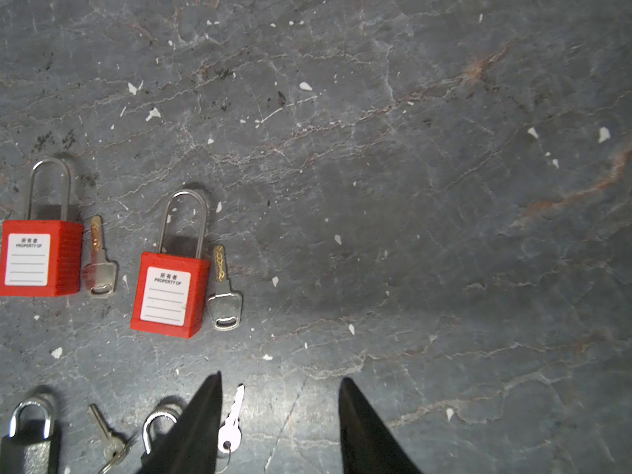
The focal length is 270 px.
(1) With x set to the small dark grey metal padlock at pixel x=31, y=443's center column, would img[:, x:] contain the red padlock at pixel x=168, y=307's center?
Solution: yes
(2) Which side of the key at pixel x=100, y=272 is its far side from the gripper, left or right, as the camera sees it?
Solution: left
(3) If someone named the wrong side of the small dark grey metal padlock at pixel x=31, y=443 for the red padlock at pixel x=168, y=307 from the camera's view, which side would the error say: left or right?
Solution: left
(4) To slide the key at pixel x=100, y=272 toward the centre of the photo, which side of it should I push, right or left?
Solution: left
